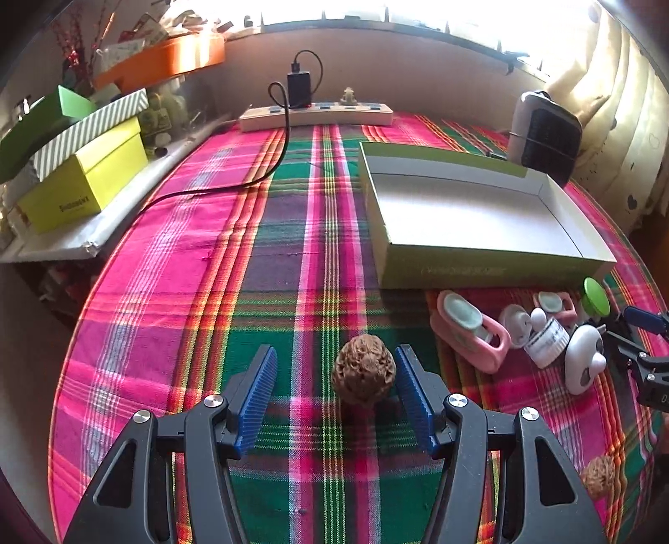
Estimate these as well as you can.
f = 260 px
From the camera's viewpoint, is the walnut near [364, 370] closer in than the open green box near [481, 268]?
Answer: yes
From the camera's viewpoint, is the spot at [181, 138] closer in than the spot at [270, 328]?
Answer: no
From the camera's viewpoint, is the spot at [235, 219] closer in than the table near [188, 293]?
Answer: no
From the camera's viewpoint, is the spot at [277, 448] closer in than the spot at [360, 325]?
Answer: yes
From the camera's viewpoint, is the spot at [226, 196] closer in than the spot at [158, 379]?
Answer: no
